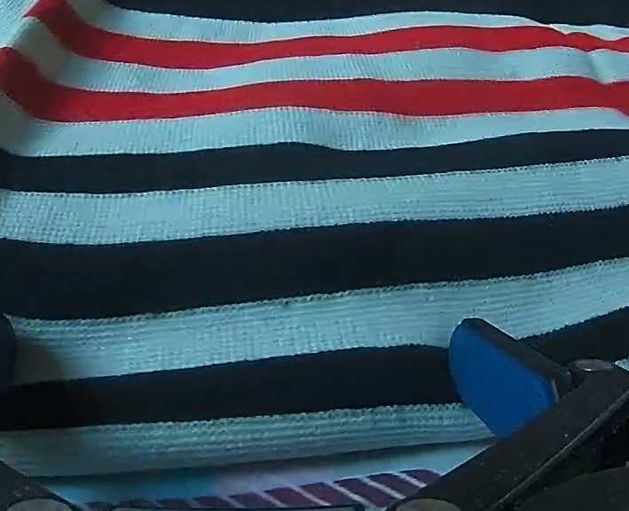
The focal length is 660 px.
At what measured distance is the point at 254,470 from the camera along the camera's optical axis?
0.14m

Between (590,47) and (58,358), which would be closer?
(58,358)

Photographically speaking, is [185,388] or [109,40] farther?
[109,40]

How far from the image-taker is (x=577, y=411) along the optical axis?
0.09 metres

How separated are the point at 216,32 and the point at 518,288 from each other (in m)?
0.14

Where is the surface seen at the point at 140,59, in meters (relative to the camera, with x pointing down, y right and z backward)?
(-0.067, -0.059, -0.217)

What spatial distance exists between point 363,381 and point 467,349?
0.093 feet

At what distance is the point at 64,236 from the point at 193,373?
0.160 ft

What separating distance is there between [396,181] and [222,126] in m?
0.05

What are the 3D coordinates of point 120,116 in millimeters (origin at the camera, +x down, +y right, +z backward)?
(-42, -59, -193)

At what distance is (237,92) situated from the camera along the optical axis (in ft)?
0.66

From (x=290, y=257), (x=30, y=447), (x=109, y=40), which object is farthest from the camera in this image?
(x=109, y=40)

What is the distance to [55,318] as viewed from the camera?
14.7cm

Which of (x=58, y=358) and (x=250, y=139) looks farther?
(x=250, y=139)

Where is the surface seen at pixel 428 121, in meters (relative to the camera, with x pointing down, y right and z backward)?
(-0.041, 0.036, -0.202)

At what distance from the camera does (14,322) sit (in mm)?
144

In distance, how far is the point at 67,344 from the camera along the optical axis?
14.4cm

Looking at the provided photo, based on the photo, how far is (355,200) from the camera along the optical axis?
17.7 centimetres

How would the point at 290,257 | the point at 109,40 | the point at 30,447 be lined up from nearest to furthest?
the point at 30,447 < the point at 290,257 < the point at 109,40

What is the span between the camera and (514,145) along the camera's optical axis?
7.88 inches

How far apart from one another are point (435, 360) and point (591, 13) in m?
0.24

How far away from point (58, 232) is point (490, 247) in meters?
0.11

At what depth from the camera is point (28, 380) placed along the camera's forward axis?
0.448 feet
